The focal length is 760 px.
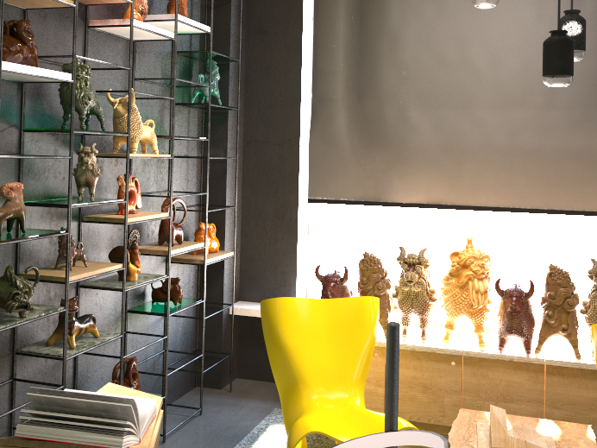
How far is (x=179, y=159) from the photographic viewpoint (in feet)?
16.4

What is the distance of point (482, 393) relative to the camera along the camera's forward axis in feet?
15.1

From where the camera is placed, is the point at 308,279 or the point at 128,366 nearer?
the point at 128,366

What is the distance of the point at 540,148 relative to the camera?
4.96 metres

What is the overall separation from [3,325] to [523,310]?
9.22 ft

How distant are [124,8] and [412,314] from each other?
2.49m

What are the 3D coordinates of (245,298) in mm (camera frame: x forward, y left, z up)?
(5660, 389, -535)

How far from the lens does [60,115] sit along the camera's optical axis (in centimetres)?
370

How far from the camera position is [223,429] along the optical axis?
4701 millimetres

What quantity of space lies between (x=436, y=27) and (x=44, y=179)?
2.84 m

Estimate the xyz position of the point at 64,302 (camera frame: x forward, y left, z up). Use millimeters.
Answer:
(3558, 1082, -360)

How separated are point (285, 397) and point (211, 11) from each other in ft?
7.71

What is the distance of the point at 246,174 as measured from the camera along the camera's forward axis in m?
5.58

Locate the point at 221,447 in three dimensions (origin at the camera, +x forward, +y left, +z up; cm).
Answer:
(442, 43, -124)

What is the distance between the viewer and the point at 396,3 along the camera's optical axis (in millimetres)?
5137

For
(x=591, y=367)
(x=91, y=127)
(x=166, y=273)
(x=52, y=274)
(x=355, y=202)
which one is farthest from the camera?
(x=355, y=202)

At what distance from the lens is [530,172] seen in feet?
16.4

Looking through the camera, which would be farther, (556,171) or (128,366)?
(556,171)

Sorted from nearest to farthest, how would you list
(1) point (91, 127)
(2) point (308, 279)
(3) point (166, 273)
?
(1) point (91, 127) < (3) point (166, 273) < (2) point (308, 279)

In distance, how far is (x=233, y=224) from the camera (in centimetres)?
548

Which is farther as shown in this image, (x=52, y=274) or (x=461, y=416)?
(x=461, y=416)

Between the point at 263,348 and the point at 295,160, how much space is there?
137cm

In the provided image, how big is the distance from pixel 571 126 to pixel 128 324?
302cm
